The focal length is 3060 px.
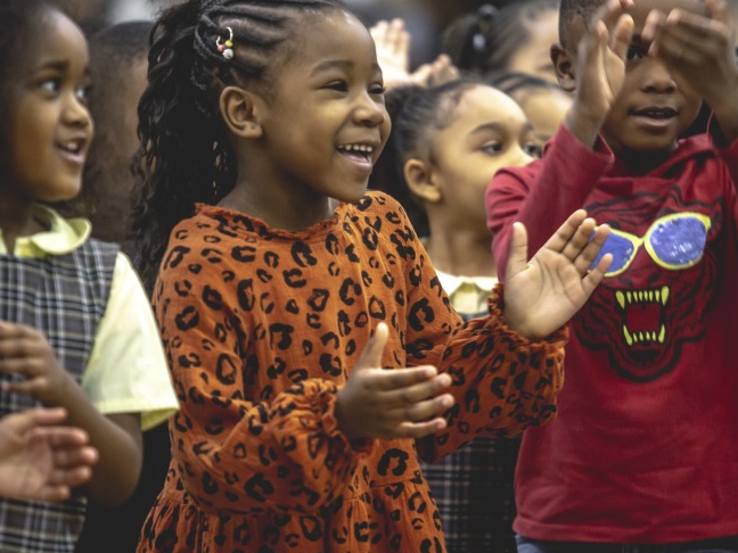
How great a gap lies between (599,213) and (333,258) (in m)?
0.87

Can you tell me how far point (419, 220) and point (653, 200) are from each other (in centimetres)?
216

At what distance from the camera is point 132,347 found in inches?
204

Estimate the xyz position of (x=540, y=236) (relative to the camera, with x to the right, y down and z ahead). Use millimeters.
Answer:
(334, -79, 5961)

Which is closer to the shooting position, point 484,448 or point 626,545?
point 626,545

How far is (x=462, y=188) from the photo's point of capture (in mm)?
7771

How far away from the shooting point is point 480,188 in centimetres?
774

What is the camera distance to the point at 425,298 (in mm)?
5841

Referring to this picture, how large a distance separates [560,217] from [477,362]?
429mm

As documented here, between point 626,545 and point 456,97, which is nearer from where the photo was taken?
point 626,545

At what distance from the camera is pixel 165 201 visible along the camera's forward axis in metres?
6.00

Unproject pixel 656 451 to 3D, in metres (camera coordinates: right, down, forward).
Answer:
(0.56, 0.34, 6.00)

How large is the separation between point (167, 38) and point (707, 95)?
1144 mm

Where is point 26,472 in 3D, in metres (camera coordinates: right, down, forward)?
(-0.52, 0.30, 4.63)

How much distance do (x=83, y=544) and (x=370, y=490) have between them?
1736 mm

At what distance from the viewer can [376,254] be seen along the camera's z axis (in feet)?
18.6

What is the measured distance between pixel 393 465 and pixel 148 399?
1.84 ft

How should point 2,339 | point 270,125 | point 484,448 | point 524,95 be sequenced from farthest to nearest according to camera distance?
1. point 524,95
2. point 484,448
3. point 270,125
4. point 2,339

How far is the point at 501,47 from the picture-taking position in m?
10.1

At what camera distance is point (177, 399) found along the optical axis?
16.9 feet

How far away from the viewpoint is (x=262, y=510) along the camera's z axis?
16.2ft

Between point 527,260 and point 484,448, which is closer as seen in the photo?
point 527,260

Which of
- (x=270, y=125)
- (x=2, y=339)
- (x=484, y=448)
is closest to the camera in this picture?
(x=2, y=339)
